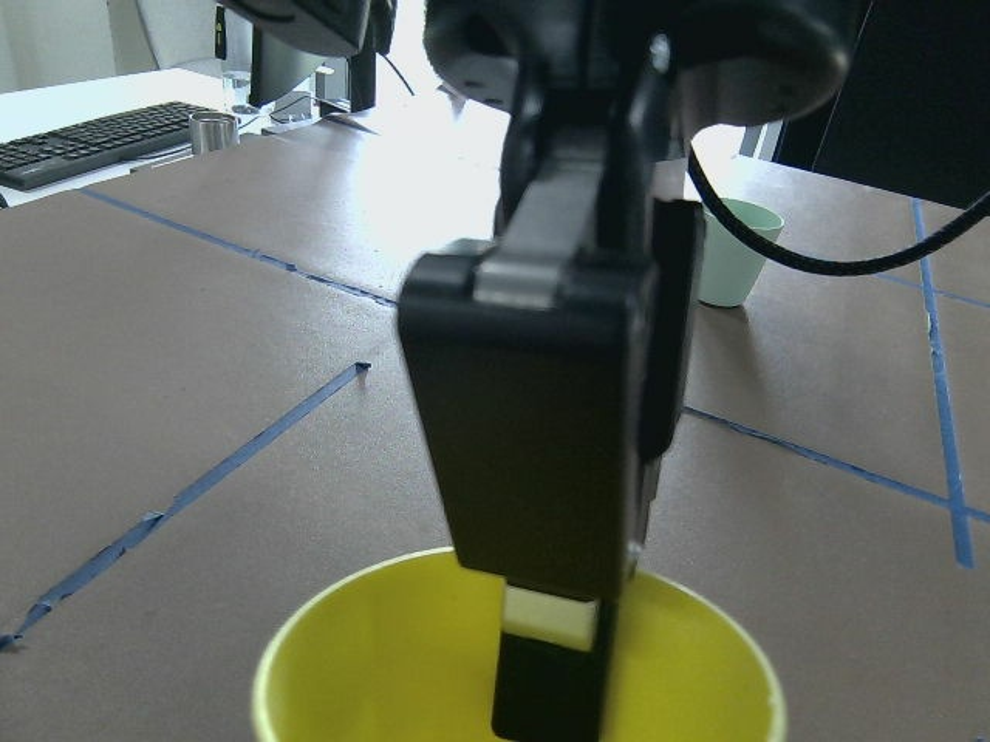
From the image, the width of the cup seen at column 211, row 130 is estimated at 6 cm.
